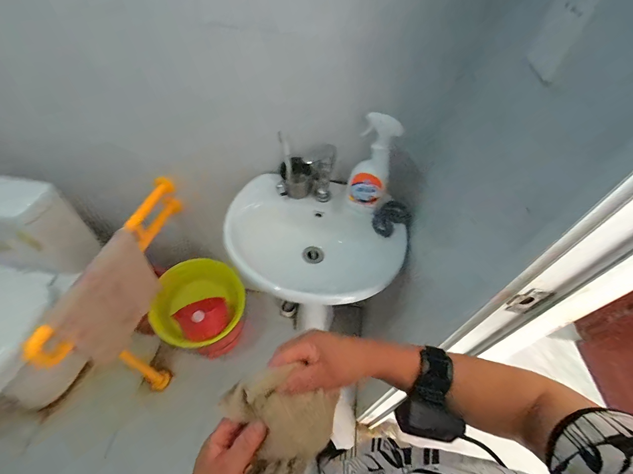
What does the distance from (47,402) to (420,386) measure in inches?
60.98

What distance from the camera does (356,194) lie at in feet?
2.665

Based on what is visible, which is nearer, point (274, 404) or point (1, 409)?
point (274, 404)

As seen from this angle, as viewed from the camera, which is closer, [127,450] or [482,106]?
[482,106]

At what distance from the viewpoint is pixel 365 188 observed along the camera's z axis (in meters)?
0.788

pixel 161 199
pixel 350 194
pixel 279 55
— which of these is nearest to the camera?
pixel 279 55

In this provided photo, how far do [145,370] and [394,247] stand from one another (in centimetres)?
105.6

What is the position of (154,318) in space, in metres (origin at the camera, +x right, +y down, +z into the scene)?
(-0.548, 0.277, 1.016)

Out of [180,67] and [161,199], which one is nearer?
[180,67]

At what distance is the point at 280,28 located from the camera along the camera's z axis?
666 mm

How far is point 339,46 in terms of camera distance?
2.041 feet

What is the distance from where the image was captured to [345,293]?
2.779ft

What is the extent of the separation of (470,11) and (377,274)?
1.884 feet

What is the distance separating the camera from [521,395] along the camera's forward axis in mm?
325

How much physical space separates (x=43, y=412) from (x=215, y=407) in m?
0.663

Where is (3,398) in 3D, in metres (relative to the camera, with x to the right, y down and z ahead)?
(-1.168, 0.604, 1.119)

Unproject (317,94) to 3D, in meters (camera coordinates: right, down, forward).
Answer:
(0.003, -0.337, 0.712)

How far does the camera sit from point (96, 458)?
991 mm

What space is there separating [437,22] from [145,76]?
0.686m

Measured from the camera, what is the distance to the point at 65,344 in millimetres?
725

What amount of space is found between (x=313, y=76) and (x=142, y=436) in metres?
1.322

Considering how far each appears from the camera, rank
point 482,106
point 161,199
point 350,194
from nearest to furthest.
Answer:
point 482,106, point 350,194, point 161,199

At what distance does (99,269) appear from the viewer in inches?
33.17
